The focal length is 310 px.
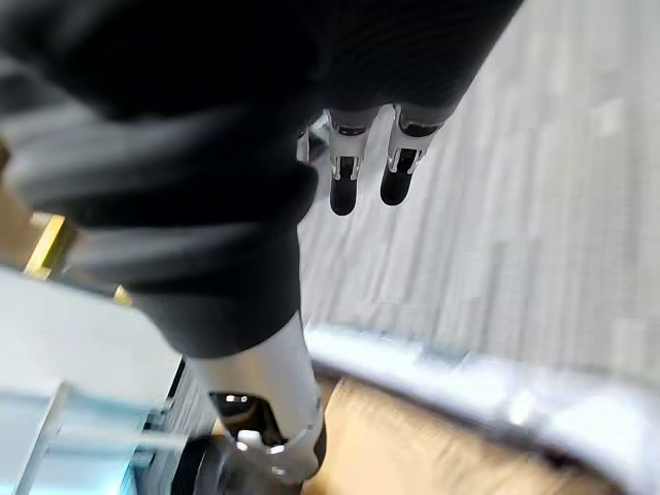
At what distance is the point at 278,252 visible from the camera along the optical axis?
0.279 feet

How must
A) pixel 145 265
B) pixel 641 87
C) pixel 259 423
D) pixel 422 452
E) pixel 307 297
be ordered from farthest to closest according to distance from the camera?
pixel 307 297
pixel 641 87
pixel 422 452
pixel 259 423
pixel 145 265

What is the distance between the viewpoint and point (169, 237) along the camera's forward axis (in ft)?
0.225

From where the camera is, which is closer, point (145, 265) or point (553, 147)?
point (145, 265)

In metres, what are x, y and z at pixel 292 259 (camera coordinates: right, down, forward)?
(-0.008, 0.000, 0.092)

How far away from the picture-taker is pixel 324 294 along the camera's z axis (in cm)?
110.6

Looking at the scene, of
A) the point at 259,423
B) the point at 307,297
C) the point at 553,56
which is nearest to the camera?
the point at 259,423

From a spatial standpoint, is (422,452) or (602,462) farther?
(422,452)

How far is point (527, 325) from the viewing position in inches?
20.91

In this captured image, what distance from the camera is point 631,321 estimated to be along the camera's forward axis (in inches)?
16.55

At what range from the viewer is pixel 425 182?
0.896 metres

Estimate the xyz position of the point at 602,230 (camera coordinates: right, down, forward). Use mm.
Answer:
(459, -44, 496)

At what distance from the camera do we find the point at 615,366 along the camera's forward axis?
416mm

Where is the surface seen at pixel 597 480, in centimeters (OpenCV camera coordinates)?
(14.1, 11.3, 15.1)

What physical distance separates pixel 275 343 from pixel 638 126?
0.727m

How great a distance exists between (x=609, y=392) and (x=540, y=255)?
0.467 metres

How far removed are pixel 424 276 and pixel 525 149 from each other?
35.6 cm

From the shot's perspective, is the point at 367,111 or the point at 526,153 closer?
the point at 367,111

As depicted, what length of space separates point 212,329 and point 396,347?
20.6cm

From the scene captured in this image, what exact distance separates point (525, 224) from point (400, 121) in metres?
0.632

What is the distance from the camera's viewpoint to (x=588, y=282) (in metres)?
0.484

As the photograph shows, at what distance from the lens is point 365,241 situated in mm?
1021

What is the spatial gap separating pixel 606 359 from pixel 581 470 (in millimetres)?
380
